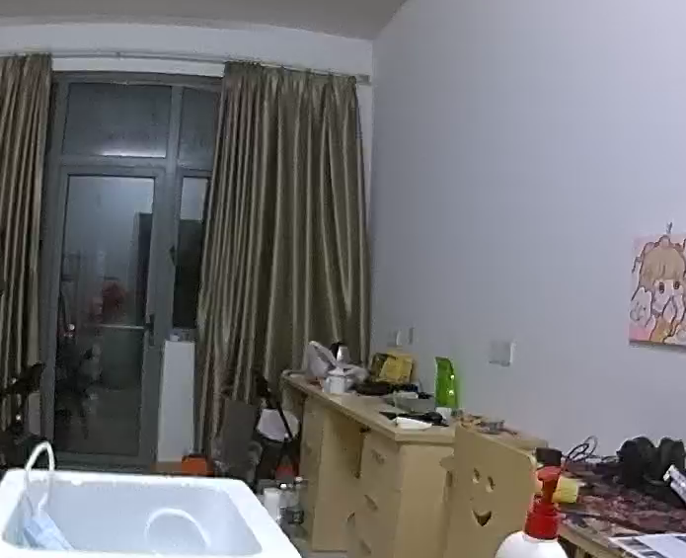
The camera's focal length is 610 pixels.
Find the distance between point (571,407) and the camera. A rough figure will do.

The depth is 1.9 m.

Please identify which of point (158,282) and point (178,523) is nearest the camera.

Point (178,523), it seems.

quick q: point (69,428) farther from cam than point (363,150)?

no

